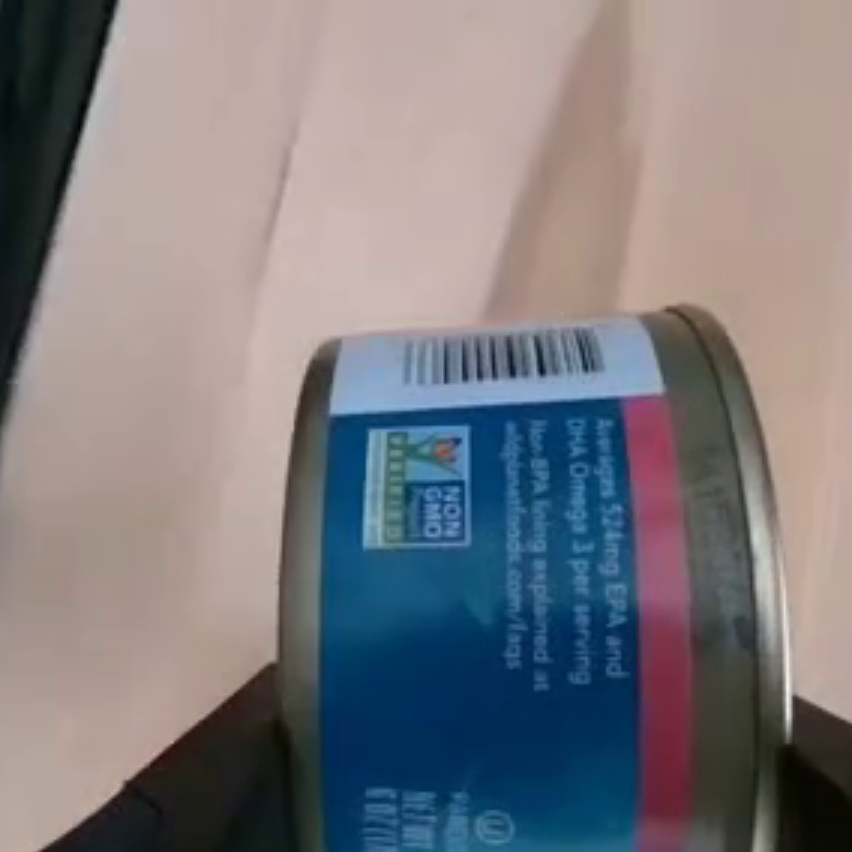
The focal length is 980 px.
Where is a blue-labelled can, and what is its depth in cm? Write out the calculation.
Position in the image: (523, 661)
Opposite edges: (287, 691), (781, 654)
Size in the image = sqrt((781 - 287)^2 + (691 - 654)^2) = 495 px
True size: about 4.3 cm
Distance = focal length * true size / size in the image = 980 * 4.3 / 495 = 8.5 cm
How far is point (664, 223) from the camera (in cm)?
22.7
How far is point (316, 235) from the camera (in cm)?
22.8
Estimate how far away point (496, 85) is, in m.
0.233
